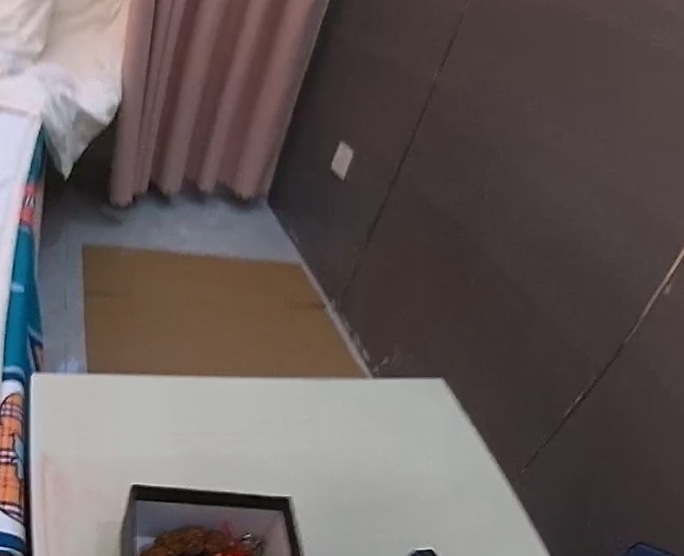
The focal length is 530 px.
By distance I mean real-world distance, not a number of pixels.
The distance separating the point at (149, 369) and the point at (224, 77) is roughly 40.8 inches.
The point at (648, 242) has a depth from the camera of 30.0 inches.
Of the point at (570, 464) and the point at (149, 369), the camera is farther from the point at (149, 369).
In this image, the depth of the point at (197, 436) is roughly 15.9 inches.
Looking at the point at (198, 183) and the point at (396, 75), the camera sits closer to the point at (396, 75).
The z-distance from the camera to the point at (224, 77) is 64.8 inches.
